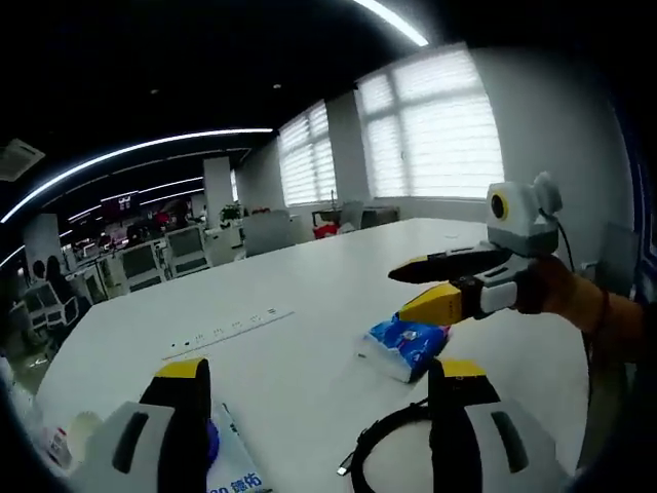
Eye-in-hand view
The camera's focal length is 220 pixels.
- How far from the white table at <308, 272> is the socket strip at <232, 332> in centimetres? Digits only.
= 34.5
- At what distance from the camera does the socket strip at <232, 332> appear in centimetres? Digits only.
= 39.0
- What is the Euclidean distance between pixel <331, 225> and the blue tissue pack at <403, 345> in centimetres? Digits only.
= 238.2
